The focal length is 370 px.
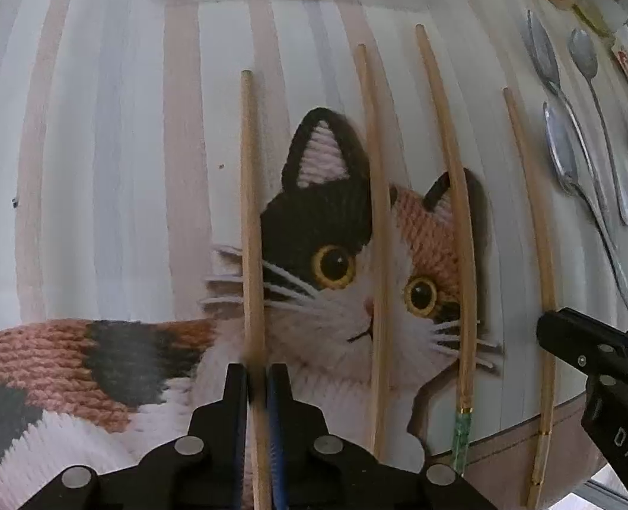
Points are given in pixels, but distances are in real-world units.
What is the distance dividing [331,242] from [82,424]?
11.6cm

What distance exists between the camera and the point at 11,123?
106mm

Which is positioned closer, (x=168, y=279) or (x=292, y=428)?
(x=292, y=428)

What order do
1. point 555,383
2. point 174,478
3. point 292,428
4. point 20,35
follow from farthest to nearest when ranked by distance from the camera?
point 555,383, point 20,35, point 292,428, point 174,478

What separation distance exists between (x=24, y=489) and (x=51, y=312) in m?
0.083

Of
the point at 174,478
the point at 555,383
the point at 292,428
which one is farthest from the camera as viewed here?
the point at 555,383

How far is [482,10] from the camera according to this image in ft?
0.572

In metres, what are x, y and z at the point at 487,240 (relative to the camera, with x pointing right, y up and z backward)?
(0.079, 0.007, -0.152)

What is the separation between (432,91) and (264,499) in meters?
0.188

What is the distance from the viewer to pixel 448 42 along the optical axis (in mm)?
161

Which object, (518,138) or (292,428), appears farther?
(518,138)

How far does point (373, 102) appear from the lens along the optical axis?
14.5 cm

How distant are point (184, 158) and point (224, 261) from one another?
41mm

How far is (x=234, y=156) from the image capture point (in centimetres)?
12.8

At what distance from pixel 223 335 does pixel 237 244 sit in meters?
0.032

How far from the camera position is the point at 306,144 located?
135 millimetres

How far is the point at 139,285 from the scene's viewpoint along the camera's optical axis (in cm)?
11.5

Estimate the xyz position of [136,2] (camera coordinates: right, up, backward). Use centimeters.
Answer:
(-7.5, 12.0, -12.4)

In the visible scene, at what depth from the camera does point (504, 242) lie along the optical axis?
0.508ft

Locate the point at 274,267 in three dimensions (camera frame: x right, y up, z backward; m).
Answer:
(-0.014, -0.004, -0.127)

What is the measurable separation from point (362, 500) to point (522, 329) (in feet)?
0.430

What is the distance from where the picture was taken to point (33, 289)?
10.4 cm
